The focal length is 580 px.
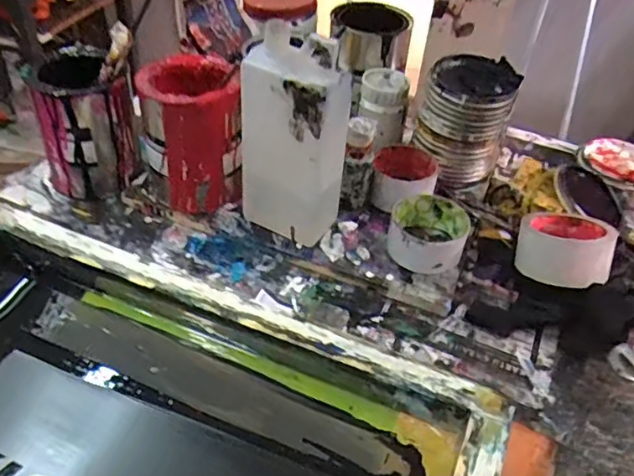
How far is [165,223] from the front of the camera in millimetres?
677

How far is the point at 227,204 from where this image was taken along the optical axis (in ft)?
2.250

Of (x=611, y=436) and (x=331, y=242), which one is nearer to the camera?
(x=611, y=436)

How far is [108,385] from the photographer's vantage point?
0.511m

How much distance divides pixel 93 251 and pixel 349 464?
0.320 metres

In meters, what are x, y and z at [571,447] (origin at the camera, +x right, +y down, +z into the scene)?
(0.218, 0.180, 0.499)

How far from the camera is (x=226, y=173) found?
0.665 meters

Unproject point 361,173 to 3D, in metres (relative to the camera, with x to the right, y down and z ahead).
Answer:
(0.050, -0.073, 0.659)

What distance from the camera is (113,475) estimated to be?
0.451 m

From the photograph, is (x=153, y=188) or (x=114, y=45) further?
(x=153, y=188)

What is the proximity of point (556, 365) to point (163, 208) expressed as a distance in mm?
455

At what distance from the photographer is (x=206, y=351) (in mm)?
551

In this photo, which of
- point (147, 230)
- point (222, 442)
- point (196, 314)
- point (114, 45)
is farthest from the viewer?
point (147, 230)

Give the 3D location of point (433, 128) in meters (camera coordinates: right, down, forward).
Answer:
(0.138, -0.130, 0.693)

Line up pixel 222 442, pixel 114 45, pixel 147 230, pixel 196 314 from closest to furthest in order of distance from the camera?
pixel 222 442 < pixel 196 314 < pixel 114 45 < pixel 147 230

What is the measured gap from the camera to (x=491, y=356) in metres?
0.560

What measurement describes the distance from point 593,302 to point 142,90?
0.519 m

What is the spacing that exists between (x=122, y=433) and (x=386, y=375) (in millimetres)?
223

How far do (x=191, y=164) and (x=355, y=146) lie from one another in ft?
0.587

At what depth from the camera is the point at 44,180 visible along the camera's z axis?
718mm

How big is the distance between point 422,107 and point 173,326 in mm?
379

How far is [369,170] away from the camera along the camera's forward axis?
65.5 cm

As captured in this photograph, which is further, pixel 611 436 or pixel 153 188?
pixel 153 188
